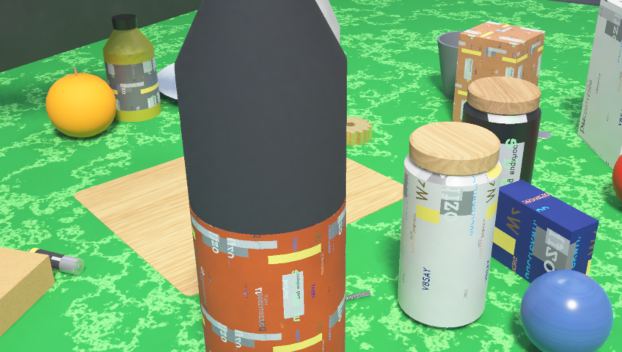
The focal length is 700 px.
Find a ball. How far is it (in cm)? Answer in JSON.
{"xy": [566, 312], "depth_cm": 45.8}
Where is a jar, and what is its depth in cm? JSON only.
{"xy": [448, 222], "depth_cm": 47.4}
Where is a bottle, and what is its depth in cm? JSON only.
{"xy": [131, 71], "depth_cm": 86.2}
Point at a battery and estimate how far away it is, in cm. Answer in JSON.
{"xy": [62, 262], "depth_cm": 58.7}
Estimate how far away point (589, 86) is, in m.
0.79
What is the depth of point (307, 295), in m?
0.38
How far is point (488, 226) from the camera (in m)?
0.49
